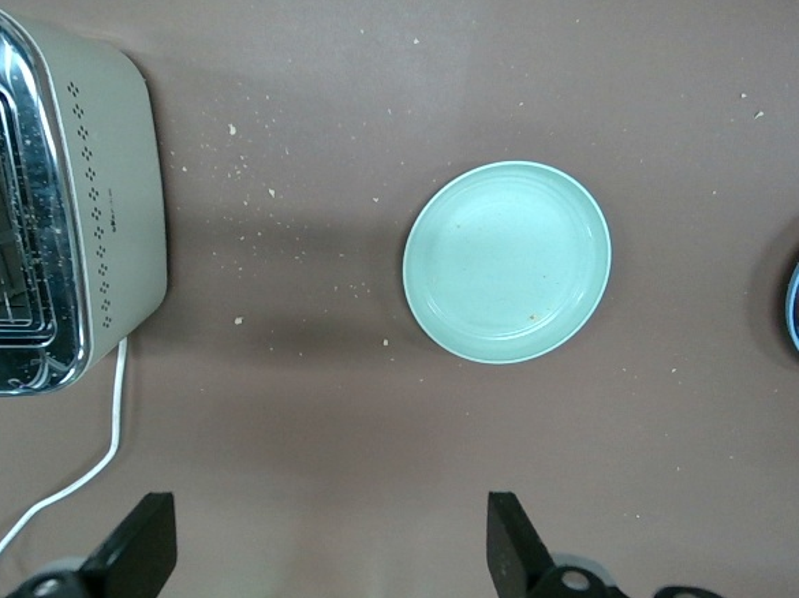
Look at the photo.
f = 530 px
In the wrist cam, what up/down offset separates the end effector's pointing axis from the green plate at (508, 249), in inches?
3 inches up.

Distance, please: fingertips to the toaster at (48, 266). (Unit: inches)
11 inches.

Would the gripper still be short of the green plate at (508, 249) after advancing 33 inches in the direction it points?
No.

